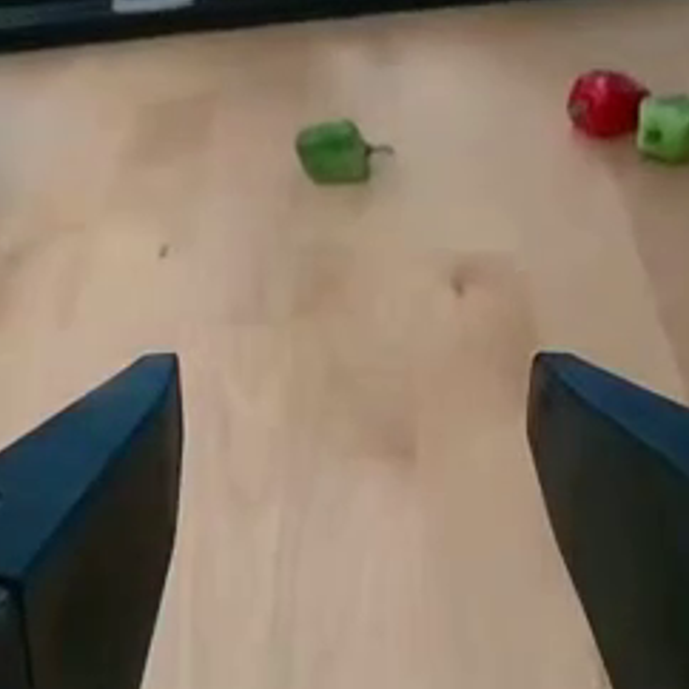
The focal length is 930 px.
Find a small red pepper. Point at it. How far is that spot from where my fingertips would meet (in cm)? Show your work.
Where the fingertips would meet: at (361, 414), depth ≈ 11.0 cm
Small red pepper: at (605, 95), depth ≈ 41.8 cm
Forward = object depth - fingertip depth = 41.8 - 11.0 = 30.8 cm
Right of the fingertips ≈ 13.9 cm
Down from the fingertips ≈ -9.1 cm
Total distance = √(forward² + right² + down²) = √(30.8² + 13.9² + (-9.1)²) = 35.0 cm
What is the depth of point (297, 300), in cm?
38.2
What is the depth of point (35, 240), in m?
0.436
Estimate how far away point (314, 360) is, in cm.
35.6
